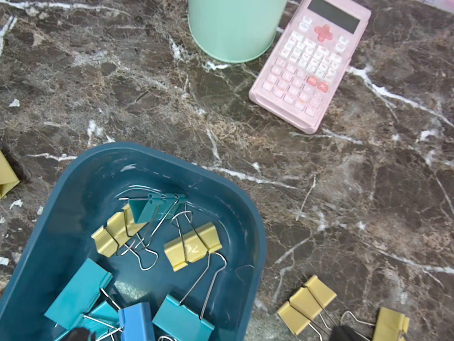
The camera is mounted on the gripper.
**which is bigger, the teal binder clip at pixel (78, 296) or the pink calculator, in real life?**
the pink calculator

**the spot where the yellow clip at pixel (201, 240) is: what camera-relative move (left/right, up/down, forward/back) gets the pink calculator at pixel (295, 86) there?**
left by 3.9 inches, down by 5.9 inches, back by 1.5 inches

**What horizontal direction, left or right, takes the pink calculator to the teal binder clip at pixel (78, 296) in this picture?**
left

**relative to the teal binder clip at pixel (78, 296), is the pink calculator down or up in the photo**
up

